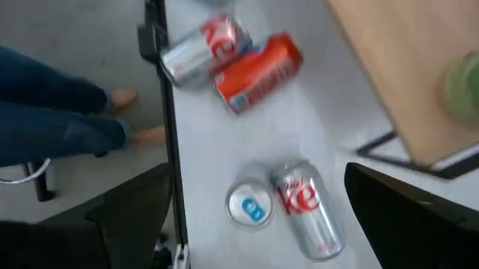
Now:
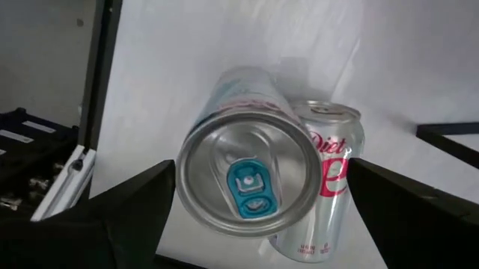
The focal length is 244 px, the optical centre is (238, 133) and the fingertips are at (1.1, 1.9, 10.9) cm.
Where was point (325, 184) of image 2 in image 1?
[306, 204]
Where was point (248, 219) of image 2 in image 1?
[257, 222]
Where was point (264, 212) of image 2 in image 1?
[261, 216]
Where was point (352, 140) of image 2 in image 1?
[310, 176]
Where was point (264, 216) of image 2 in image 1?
[261, 219]
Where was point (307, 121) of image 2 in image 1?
[282, 176]
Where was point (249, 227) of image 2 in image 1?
[259, 226]
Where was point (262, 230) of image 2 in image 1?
[263, 225]
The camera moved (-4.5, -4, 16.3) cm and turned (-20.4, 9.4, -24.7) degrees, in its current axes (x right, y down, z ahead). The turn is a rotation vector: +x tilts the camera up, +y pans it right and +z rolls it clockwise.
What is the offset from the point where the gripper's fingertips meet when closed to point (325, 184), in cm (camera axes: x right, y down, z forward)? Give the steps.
Same point in image 1: (306, 204)
Lens distortion: small
Without the rotation = (306, 204) rotated by (20.4, -9.4, 24.7) degrees = (248, 129)
Disparity in x = 248 − 325 = -77 px
Pixels from centre = 248 − 238 = 10 px
Depth = (focal length × move right − pixels from centre × move ahead) ÷ disparity = (244 × (-4.5) − 10 × 16.3) ÷ (-77) = (-1098 − 163) ÷ (-77) = -1261 ÷ (-77) = 16.4 cm
Right of the camera = (x − centre x) × depth ÷ focal length = (325 − 238) × 16.4 ÷ 244 = 5.8 cm
Down from the camera = (y − centre y) × depth ÷ focal length = (184 − 133) × 16.4 ÷ 244 = 3.4 cm
Offset = (right, down, depth) − fingertips = (5.8, 3.4, 16.4) − (1.1, 1.9, 10.9) = (4.7, 1.5, 5.5) cm
Is that point where the fingertips would close? no
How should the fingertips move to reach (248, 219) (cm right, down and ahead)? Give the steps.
Same point in image 1: (257, 222)
Lens distortion: small
Without the rotation = (257, 222) rotated by (20.4, -9.4, 24.7) degrees = (199, 126)
Disparity in y = 126 − 219 = -93 px
Pixels from centre = 126 − 133 = -7 px
Depth = (focal length × move down − pixels from centre × move ahead) ÷ disparity = (244 × (-4) − (-7) × 16.3) ÷ (-93) = (-976 − (-114.1)) ÷ (-93) = -861.9 ÷ (-93) = 9.3 cm
Right of the camera = (x − centre x) × depth ÷ focal length = (248 − 238) × 9.3 ÷ 244 = 0.4 cm
Down from the camera = (y − centre y) × depth ÷ focal length = (219 − 133) × 9.3 ÷ 244 = 3.3 cm
Offset = (right, down, depth) − fingertips = (0.4, 3.3, 9.3) − (1.1, 1.9, 10.9) = (-0.7, 1.4, -1.6) cm
Is that point where the fingertips would close? yes
